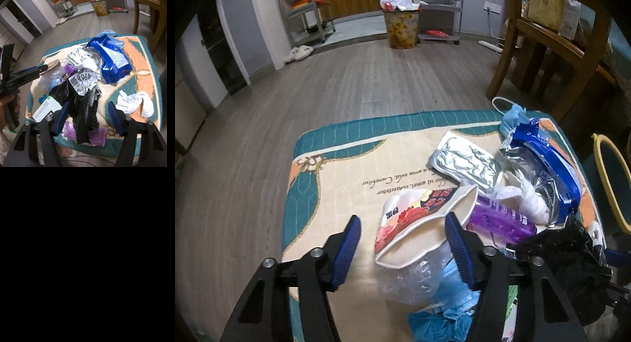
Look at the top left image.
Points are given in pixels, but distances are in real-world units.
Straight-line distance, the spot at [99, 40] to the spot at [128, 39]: 12.1 centimeters.
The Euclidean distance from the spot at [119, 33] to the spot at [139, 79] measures 64.0 centimeters.
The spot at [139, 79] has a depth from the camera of 16.8 centimeters.
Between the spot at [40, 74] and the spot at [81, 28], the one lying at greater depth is the spot at [81, 28].
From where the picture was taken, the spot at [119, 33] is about 57.3 centimeters away.
